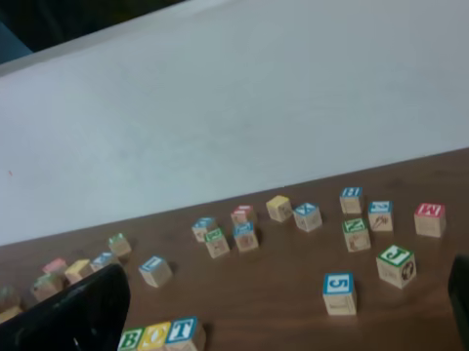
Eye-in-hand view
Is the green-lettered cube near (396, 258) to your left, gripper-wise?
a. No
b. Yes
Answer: a
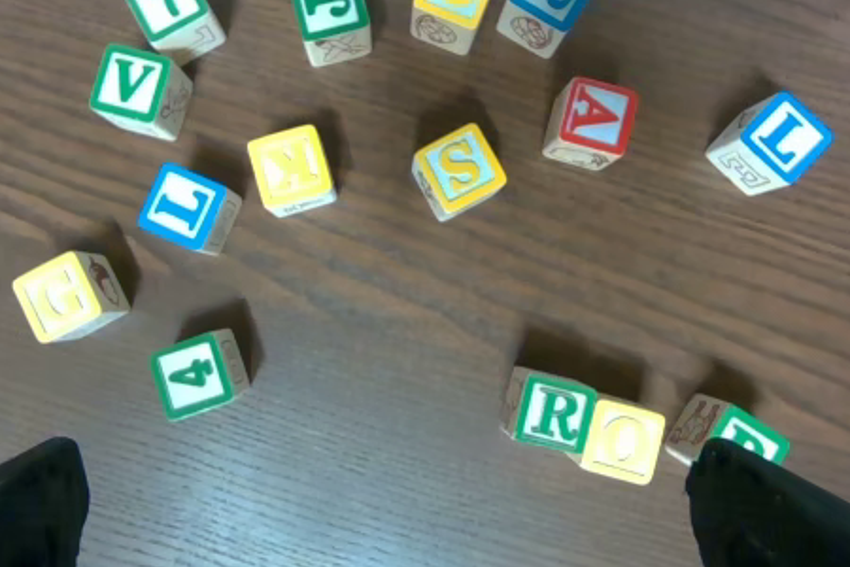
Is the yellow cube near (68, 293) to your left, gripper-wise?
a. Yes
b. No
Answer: a
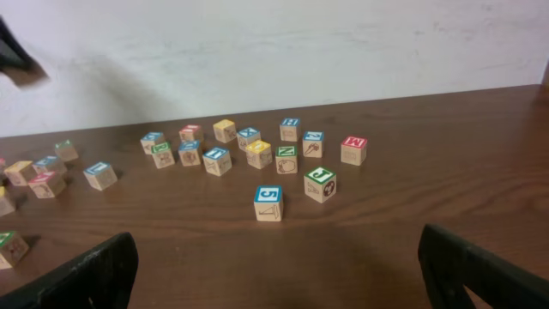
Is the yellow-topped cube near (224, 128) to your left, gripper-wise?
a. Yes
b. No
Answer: a
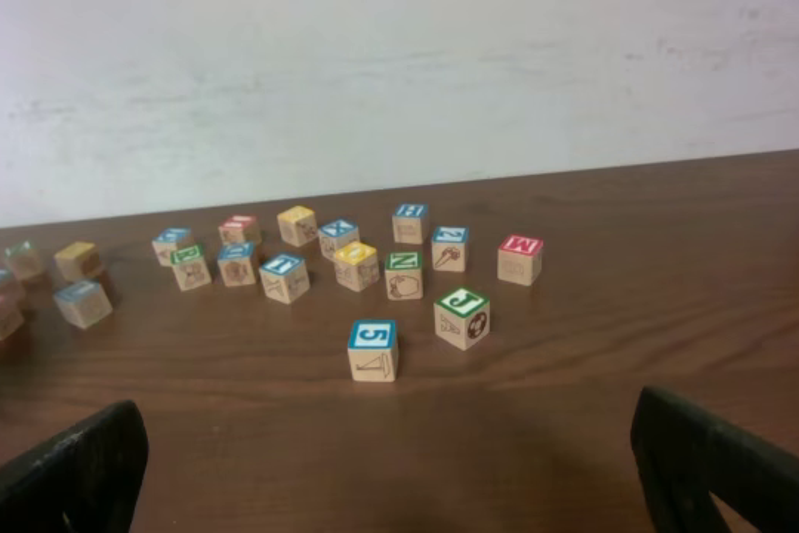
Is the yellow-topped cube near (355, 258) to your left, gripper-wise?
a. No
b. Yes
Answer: b
